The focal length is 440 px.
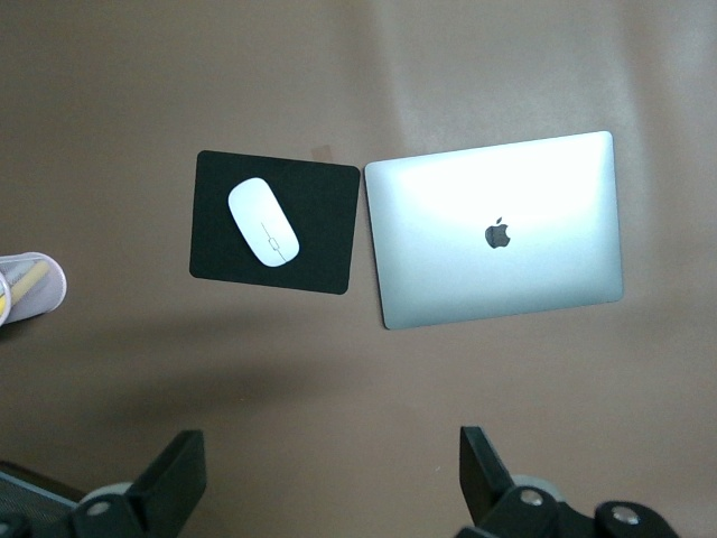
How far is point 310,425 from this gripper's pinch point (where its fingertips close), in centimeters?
44.0

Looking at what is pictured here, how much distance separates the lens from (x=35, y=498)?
1.861ft

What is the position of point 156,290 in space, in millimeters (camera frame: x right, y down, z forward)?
(-267, 22, 562)

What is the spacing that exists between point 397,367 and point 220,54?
448 millimetres

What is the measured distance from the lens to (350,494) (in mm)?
588

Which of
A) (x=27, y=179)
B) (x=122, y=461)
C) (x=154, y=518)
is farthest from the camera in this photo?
(x=122, y=461)

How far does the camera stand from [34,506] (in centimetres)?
56.8

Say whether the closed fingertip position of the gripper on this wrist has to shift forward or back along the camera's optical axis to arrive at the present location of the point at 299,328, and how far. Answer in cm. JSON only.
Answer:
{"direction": "forward", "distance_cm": 39.8}

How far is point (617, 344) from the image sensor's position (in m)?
0.553

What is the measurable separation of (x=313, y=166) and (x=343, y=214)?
70 mm

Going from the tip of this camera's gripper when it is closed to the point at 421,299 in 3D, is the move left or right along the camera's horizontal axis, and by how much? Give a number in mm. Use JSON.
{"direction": "right", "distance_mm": 86}

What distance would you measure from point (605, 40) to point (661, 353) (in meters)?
0.393

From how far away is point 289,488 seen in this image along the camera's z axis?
58.9cm

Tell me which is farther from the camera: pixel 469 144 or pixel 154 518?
pixel 469 144

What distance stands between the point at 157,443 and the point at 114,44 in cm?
51.6

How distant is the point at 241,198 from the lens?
1.728ft

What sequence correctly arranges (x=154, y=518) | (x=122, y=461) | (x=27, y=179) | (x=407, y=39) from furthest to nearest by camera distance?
(x=122, y=461) → (x=27, y=179) → (x=407, y=39) → (x=154, y=518)

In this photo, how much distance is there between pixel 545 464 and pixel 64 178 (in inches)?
28.68

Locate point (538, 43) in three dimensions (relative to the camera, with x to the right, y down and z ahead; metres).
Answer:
(0.210, -0.275, 0.513)

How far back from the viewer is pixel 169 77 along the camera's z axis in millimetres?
530

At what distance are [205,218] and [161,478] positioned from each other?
47.0cm

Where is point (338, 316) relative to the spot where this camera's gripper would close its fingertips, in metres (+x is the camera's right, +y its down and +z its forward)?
(-0.019, -0.007, 0.395)

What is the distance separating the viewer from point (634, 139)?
1.715 feet

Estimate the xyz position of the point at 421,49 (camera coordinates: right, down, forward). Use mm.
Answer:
(72, -269, 518)

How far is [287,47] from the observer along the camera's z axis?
0.522 meters

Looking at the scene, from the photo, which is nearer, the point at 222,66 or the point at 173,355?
the point at 222,66

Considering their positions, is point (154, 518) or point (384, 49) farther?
point (384, 49)
